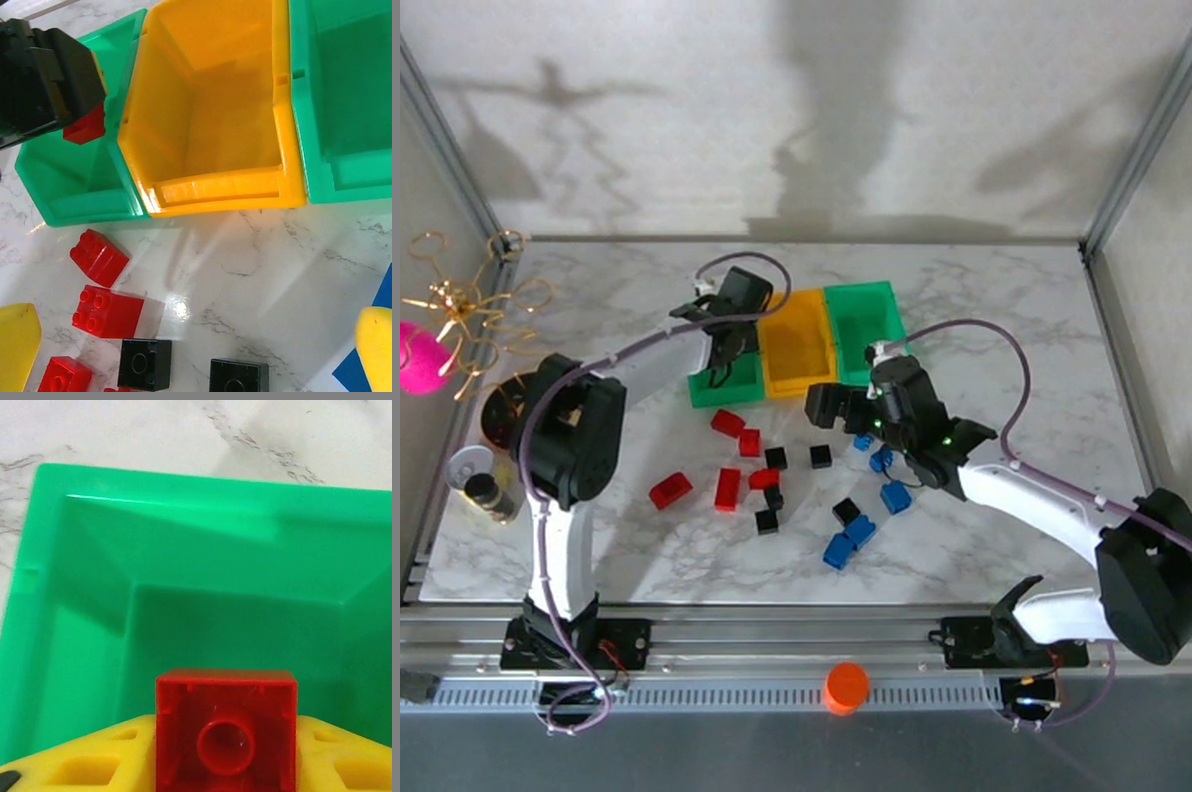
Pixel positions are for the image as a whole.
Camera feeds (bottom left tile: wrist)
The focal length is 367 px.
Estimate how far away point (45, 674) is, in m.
0.094
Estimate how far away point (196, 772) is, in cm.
8.2
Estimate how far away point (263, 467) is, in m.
0.188
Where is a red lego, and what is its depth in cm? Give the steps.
Position in the image: (225, 751)
Edges: (157, 758), (294, 758)
Apparent size = 294 - 157 = 137 px
Physical size ≈ 2.9 cm
Depth = focal length · physical size / apparent size = 367 · 2.9 / 137 = 7.8 cm
